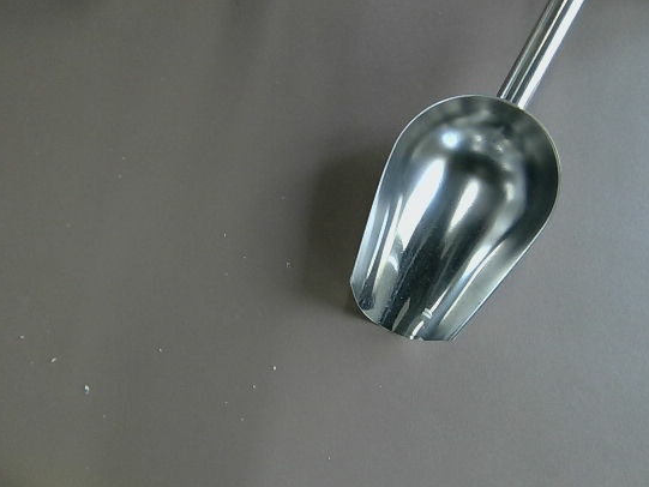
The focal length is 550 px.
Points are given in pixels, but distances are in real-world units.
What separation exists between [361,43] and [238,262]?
0.542 ft

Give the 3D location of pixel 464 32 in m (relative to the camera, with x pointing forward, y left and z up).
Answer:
(0.367, -0.093, 0.140)

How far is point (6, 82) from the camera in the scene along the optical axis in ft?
1.169

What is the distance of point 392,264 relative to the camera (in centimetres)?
33.0

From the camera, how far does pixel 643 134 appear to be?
0.360m

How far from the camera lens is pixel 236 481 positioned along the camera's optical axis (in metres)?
0.328

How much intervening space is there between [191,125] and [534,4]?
243 millimetres

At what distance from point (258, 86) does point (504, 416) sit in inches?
10.07

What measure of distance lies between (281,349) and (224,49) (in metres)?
0.198

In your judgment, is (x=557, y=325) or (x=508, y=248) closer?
(x=508, y=248)

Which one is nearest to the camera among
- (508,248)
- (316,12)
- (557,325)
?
(508,248)

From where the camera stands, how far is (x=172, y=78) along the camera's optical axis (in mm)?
359

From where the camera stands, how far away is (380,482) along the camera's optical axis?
0.329 m

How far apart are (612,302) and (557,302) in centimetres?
3.4

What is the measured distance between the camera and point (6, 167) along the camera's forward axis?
34.9cm

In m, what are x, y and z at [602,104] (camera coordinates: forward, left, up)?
(0.362, -0.181, 0.090)

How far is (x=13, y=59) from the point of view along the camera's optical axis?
1.177ft

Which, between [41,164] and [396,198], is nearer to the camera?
[396,198]

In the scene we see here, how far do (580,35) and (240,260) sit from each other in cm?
26.9

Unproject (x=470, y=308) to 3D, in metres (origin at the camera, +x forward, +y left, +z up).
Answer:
(0.321, -0.084, -0.038)

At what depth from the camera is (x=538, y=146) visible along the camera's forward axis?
1.024 ft

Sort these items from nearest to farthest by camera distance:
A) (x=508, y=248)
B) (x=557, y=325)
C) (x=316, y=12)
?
(x=508, y=248) < (x=557, y=325) < (x=316, y=12)

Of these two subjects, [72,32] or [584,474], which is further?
[72,32]
